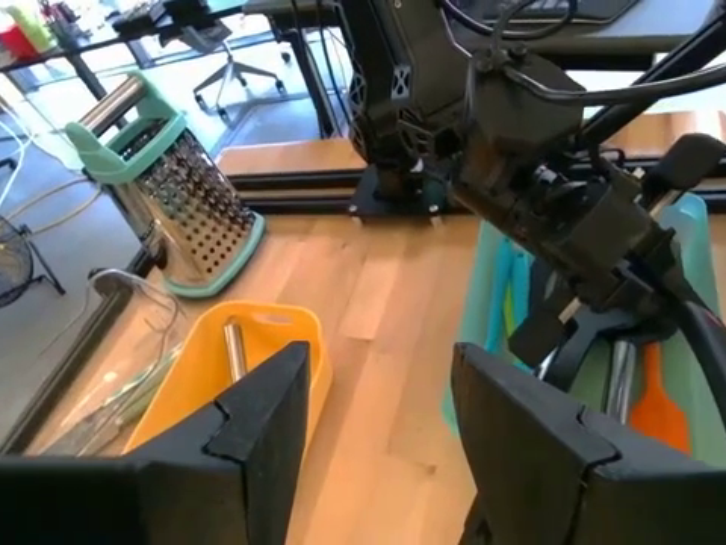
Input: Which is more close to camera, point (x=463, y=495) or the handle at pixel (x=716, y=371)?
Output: The handle at pixel (x=716, y=371).
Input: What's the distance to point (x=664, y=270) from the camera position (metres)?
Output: Around 0.339 metres.
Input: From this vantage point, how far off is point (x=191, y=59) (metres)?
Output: Around 3.488 metres.
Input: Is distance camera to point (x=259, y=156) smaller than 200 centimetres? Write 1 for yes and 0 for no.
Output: 1
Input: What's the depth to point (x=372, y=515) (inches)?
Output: Around 15.9 inches.
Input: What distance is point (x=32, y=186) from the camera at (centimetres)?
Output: Around 320.7 centimetres.
